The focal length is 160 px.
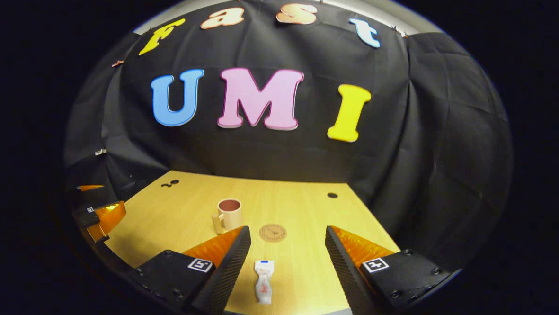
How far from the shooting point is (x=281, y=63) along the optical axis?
53.5 cm

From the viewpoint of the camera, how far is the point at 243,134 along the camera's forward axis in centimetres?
68.2

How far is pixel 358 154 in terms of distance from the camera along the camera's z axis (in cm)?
72.9

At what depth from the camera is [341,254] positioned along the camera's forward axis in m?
0.082

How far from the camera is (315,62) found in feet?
1.742

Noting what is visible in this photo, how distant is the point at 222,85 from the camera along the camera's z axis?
0.567m

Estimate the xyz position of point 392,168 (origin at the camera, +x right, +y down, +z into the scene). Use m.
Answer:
(0.616, 0.066, 0.664)

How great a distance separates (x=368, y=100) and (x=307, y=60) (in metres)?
0.357

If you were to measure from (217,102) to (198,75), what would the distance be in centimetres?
19.2

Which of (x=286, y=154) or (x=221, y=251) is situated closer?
(x=221, y=251)

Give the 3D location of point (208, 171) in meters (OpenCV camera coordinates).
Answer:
(-0.406, 0.088, 0.793)

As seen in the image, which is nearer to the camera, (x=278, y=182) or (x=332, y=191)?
(x=332, y=191)

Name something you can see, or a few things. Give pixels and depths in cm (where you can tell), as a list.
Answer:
- white toothpaste tube (263, 282)
- cup (230, 214): 41.0 cm
- coaster (273, 232): 43.7 cm

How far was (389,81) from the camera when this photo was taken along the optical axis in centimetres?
54.2

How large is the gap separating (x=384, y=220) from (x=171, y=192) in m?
1.176

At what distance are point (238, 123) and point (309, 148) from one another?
1.184 feet

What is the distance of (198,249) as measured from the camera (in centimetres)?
8.5

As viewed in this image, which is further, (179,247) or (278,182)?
(278,182)
